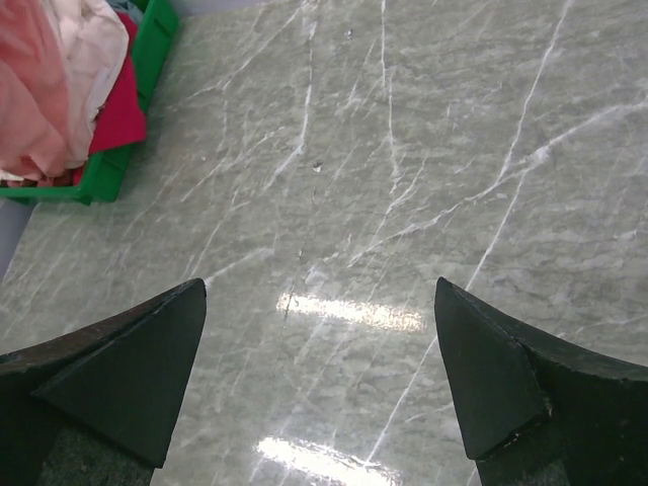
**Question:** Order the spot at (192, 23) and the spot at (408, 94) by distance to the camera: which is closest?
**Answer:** The spot at (408, 94)

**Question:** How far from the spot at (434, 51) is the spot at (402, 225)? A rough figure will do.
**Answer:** 220 mm

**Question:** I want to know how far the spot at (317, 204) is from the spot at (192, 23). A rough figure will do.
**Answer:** 437 mm

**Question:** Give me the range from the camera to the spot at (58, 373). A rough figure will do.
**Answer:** 72 mm

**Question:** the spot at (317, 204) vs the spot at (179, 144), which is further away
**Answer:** The spot at (179, 144)

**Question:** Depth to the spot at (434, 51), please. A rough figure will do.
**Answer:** 463 mm

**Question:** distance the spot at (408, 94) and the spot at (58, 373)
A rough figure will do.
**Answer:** 451 mm

